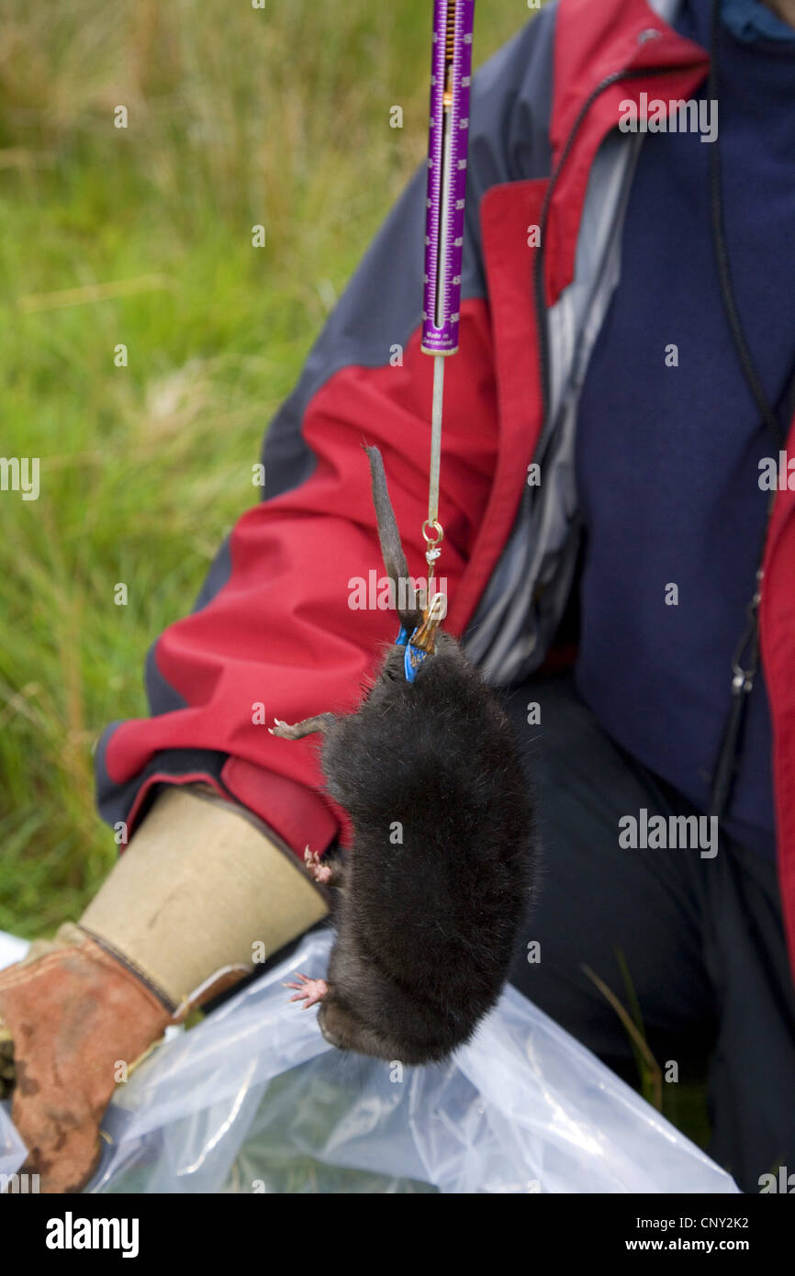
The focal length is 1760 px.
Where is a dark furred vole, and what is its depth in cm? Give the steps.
Location: (421, 846)
Opposite edges: (375, 448), (416, 1060)
Apparent span = sqrt((416 - 375)**2 + (1060 - 448)**2) = 613 px
True span ~ 24.5 cm
Distance = focal length * true span / apparent span = 1760 * 24.5 / 613 = 70.3 cm
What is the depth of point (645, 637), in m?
0.976
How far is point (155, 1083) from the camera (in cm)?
88.6
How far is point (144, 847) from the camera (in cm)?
90.5
